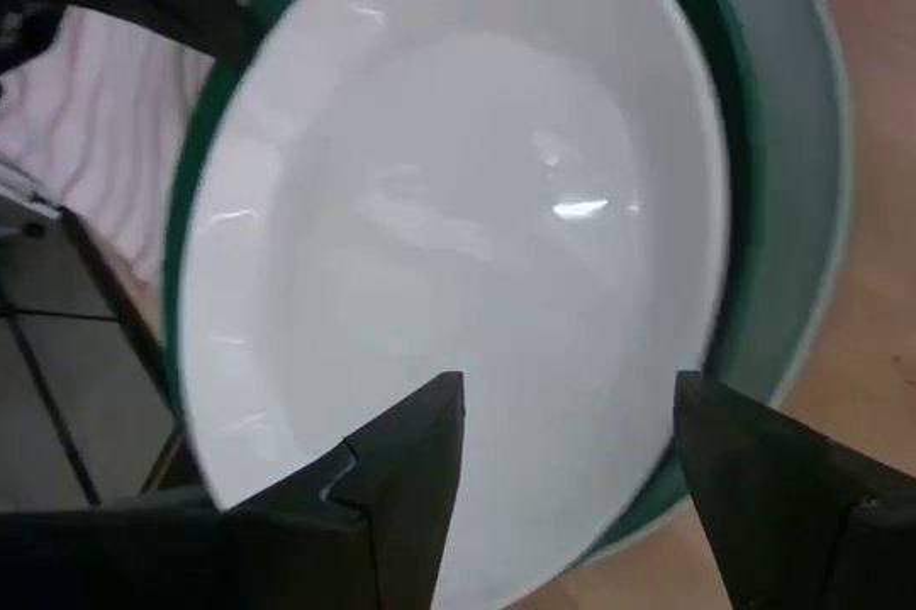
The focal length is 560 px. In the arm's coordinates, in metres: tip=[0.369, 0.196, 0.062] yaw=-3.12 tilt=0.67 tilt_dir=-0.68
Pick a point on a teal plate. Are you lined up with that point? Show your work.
Teal plate: pixel (765, 36)
Where the gripper would land if lowered vertically: (685, 373)
Gap right in the image ≈ 0.025 m
Gap up in the image ≈ 0.096 m
Image right, in the arm's axes = (cos(yaw), sin(yaw)) = (cos(-3.12), sin(-3.12)) = (-1.000, -0.022)
Image up, in the arm's axes = (-sin(yaw), cos(yaw)) = (0.022, -1.000)
Move = gap right × image right + gap up × image up = 0.025 × (-1.000, -0.022) + 0.096 × (0.022, -1.000) = (-0.023, -0.097) m
New position = tip + move = (0.369, 0.196) + (-0.023, -0.097) = (0.346, 0.099) m
Length of the move = √((-0.023)² + (-0.097)²) = 0.100 m
Lined up (within 0.02 m)? 0.100 ≥ 0.02, so no
